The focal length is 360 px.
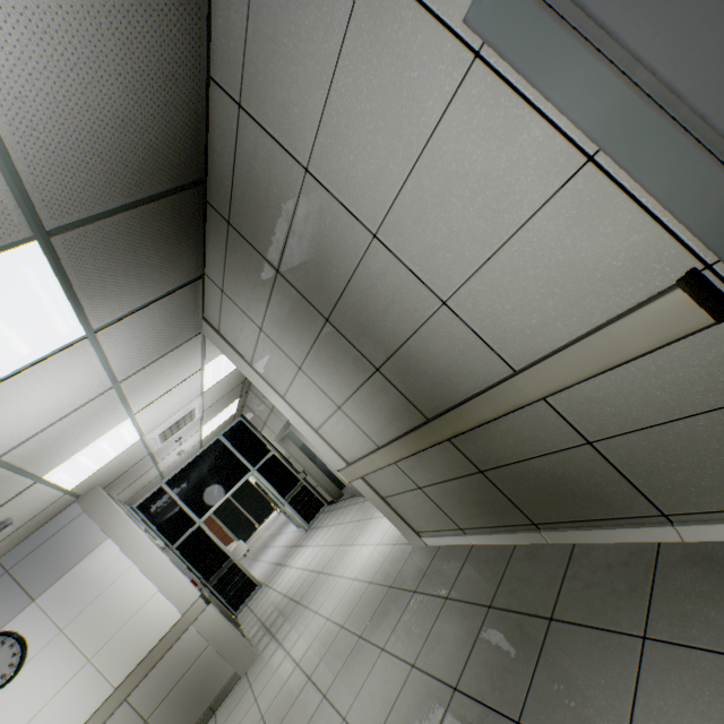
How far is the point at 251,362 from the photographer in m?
3.76

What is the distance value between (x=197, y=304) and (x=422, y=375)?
7.95ft

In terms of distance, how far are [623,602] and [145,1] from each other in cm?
334

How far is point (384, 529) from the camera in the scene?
4.96 meters

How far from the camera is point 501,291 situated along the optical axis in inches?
62.2

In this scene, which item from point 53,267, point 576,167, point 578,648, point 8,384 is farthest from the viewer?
point 8,384

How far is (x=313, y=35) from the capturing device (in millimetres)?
1431

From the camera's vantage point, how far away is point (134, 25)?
1.45 meters

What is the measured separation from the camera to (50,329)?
2.32m

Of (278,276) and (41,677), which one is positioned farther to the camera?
(41,677)

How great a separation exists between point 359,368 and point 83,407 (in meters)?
2.67

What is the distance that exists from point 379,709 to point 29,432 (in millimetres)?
3405

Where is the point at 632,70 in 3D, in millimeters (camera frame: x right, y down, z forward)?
(726, -781, 970)

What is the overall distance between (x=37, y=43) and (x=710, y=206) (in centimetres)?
225

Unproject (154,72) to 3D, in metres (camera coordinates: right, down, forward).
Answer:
(-0.94, -1.31, 1.64)

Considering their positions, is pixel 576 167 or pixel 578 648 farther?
pixel 578 648

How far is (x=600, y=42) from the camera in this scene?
3.20ft

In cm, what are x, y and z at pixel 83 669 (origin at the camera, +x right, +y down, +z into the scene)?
(-337, 371, 438)

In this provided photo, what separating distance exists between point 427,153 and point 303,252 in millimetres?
1025

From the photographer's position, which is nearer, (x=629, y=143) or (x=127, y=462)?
(x=629, y=143)

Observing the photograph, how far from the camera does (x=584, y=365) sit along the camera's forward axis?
58.7 inches

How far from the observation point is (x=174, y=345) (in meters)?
3.78

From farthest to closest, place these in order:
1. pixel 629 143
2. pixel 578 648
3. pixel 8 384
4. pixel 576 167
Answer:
pixel 8 384 > pixel 578 648 > pixel 576 167 > pixel 629 143
